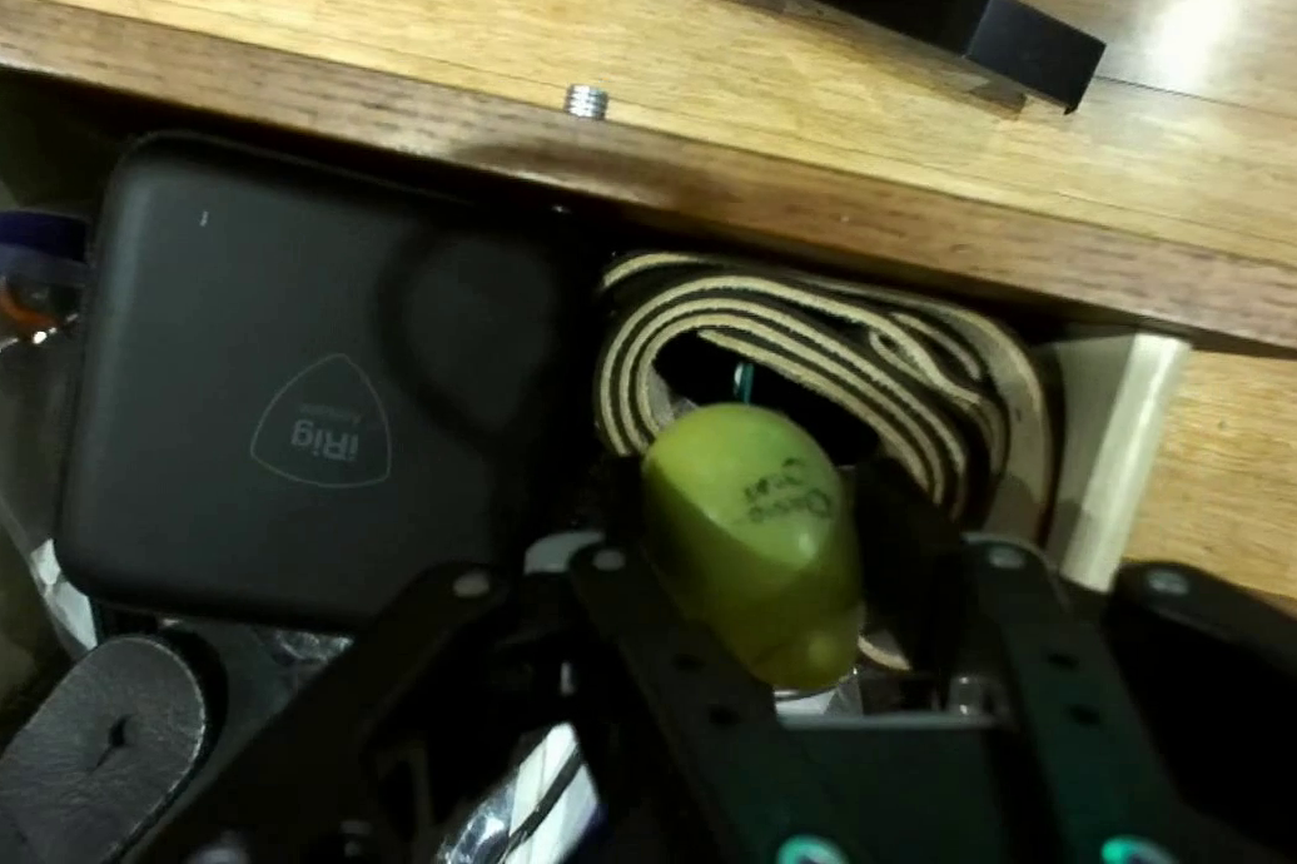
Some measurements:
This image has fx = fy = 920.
Input: Taking depth into account, what's the distance between the rolled belt located at (843, 352) and the egg located at (761, 527) (cm)?
Output: 9.9 cm
Input: Width across the black iRig case, please. Answer in cm.
Output: 12.4 cm
Input: nearer the camera? the dark pouch or the black iRig case
Output: the black iRig case
